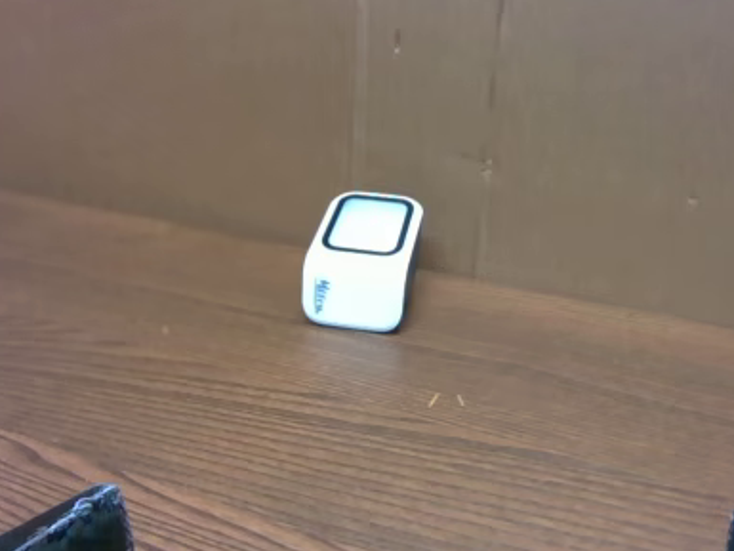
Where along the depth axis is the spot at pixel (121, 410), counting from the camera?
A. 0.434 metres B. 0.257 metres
A

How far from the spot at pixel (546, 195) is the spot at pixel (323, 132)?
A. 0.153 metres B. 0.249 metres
B

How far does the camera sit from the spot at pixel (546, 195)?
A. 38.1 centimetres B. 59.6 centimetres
B

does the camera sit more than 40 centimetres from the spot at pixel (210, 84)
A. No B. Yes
B

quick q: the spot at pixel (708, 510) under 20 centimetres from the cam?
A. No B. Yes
A

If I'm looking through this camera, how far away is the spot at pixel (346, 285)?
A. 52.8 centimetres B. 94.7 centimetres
A

